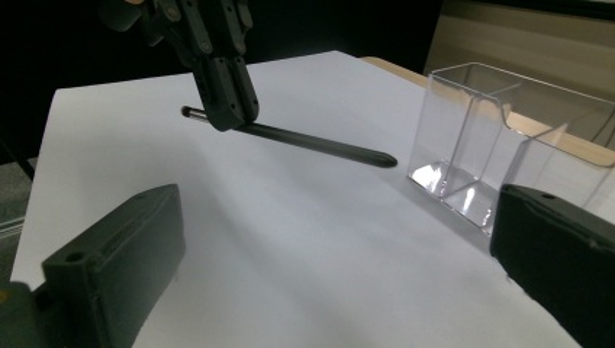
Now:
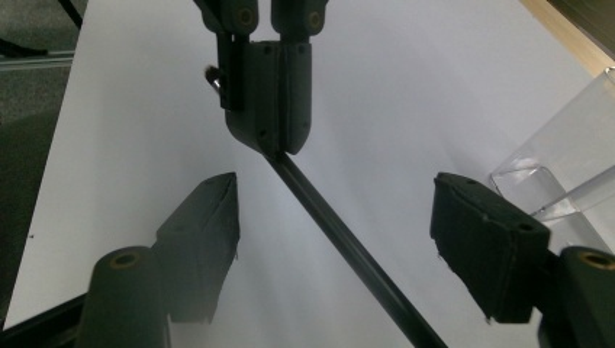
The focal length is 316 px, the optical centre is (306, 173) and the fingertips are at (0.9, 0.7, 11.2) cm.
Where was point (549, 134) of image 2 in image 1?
[427, 131]
